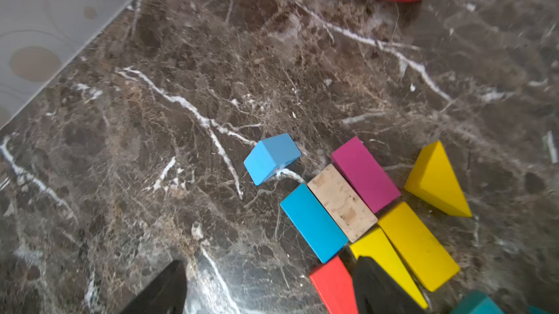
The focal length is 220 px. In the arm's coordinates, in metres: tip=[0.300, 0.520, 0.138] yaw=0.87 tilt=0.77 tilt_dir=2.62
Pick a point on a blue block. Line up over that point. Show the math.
Blue block: pixel (326, 239)
Where the gripper would land: (294, 239)
Gap right in the image ≈ 0.029 m
Gap up in the image ≈ 0.002 m
Image right, in the arm's axes = (cos(yaw), sin(yaw)) = (cos(0.87), sin(0.87)) = (0.645, 0.764)
Image up, in the arm's axes = (-sin(yaw), cos(yaw)) = (-0.764, 0.645)
Move = gap right × image right + gap up × image up = 0.029 × (0.645, 0.764) + 0.002 × (-0.764, 0.645) = (0.017, 0.023) m
Target = tip + move = (0.300, 0.520) + (0.017, 0.023) = (0.317, 0.543) m
Distance to move = √(0.017² + 0.023²) = 0.029 m
Lined up already (within 0.02 m)? 0.029 ≥ 0.02, so no
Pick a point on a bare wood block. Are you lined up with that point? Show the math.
Bare wood block: pixel (350, 213)
Where the gripper would land: (294, 239)
Gap right in the image ≈ 0.051 m
Gap up in the image ≈ 0.022 m
Image right, in the arm's axes = (cos(yaw), sin(yaw)) = (cos(0.87), sin(0.87)) = (0.645, 0.764)
Image up, in the arm's axes = (-sin(yaw), cos(yaw)) = (-0.764, 0.645)
Move = gap right × image right + gap up × image up = 0.051 × (0.645, 0.764) + 0.022 × (-0.764, 0.645) = (0.016, 0.053) m
Target = tip + move = (0.300, 0.520) + (0.016, 0.053) = (0.316, 0.573) m
Distance to move = √(0.016² + 0.053²) = 0.055 m
Lined up (within 0.02 m)? 0.055 ≥ 0.02, so no
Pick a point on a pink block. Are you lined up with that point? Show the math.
Pink block: pixel (352, 158)
Where the gripper would land: (294, 239)
Gap right in the image ≈ 0.057 m
Gap up in the image ≈ 0.068 m
Image right, in the arm's axes = (cos(yaw), sin(yaw)) = (cos(0.87), sin(0.87)) = (0.645, 0.764)
Image up, in the arm's axes = (-sin(yaw), cos(yaw)) = (-0.764, 0.645)
Move = gap right × image right + gap up × image up = 0.057 × (0.645, 0.764) + 0.068 × (-0.764, 0.645) = (-0.015, 0.087) m
Target = tip + move = (0.300, 0.520) + (-0.015, 0.087) = (0.285, 0.607) m
Distance to move = √((-0.015)² + 0.087²) = 0.088 m
Lined up (within 0.02 m)? 0.088 ≥ 0.02, so no
